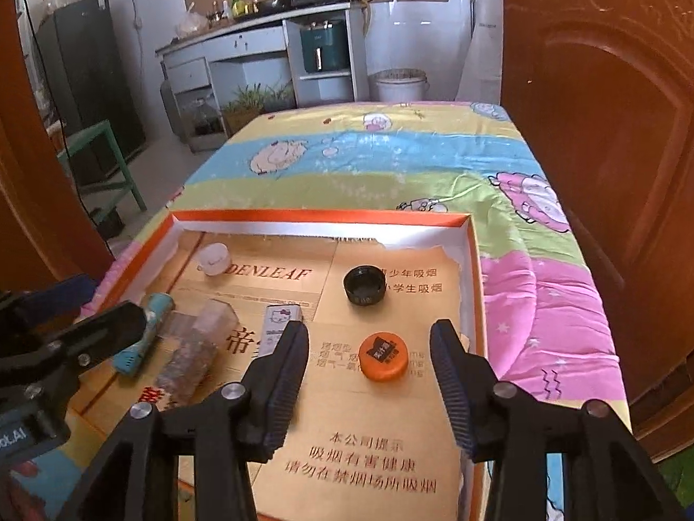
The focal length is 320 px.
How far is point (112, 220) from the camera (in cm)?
125.2
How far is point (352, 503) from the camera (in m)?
0.12
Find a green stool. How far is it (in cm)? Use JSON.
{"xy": [120, 159], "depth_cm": 120.8}
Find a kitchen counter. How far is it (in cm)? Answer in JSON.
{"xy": [269, 29], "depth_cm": 130.5}
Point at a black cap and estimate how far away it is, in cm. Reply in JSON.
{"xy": [366, 285], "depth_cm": 23.0}
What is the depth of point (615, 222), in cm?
48.5
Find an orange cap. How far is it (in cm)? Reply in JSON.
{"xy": [384, 356], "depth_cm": 18.3}
